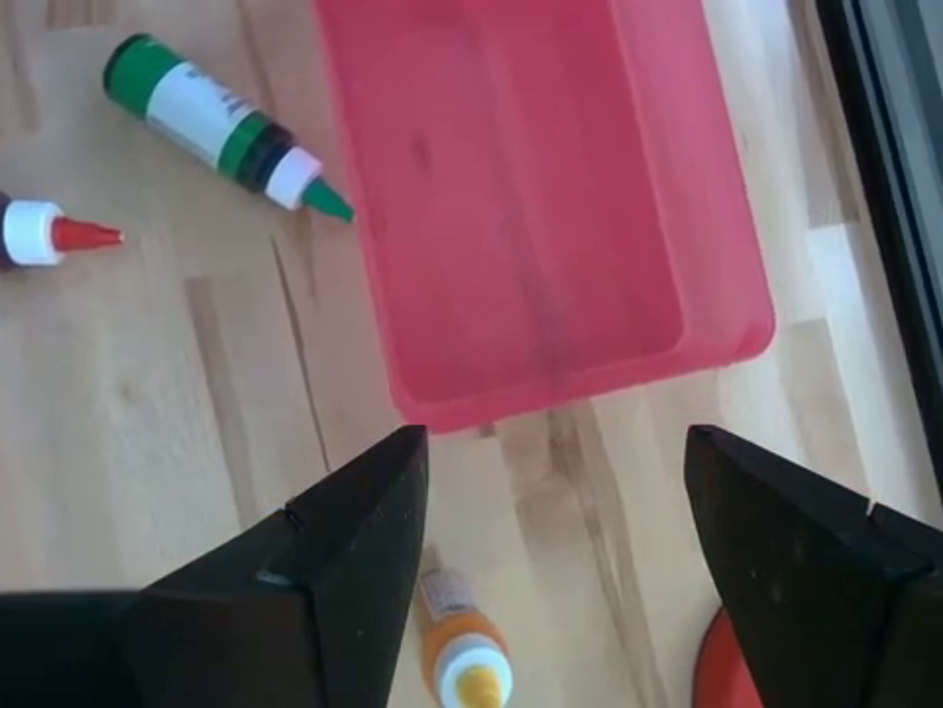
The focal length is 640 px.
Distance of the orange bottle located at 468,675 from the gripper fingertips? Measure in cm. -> about 15.4 centimetres
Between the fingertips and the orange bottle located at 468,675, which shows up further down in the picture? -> the orange bottle located at 468,675
